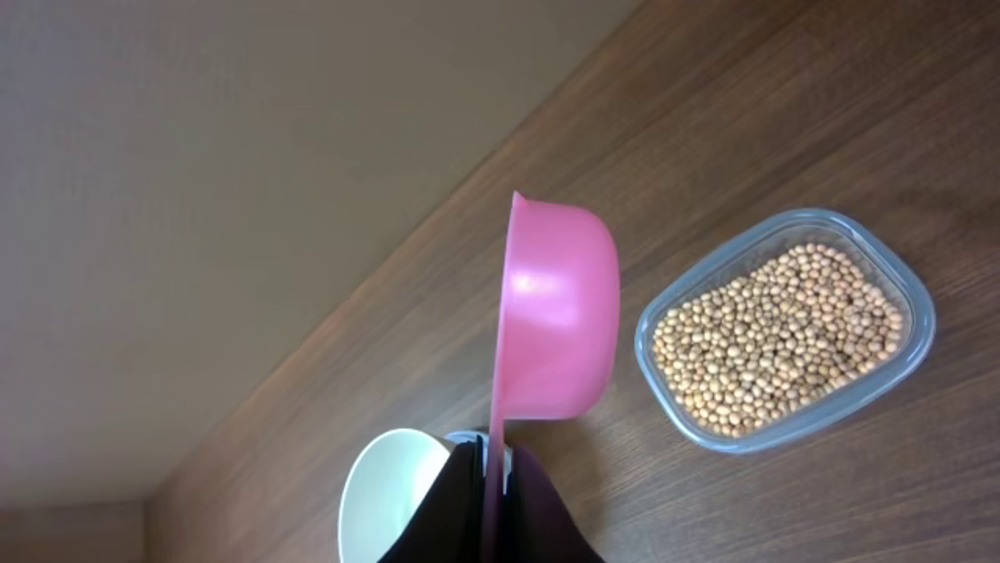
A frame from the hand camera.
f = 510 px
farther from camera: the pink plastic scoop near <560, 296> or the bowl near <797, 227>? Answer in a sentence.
Between the pink plastic scoop near <560, 296> and the bowl near <797, 227>, the more distant from the lens is the bowl.
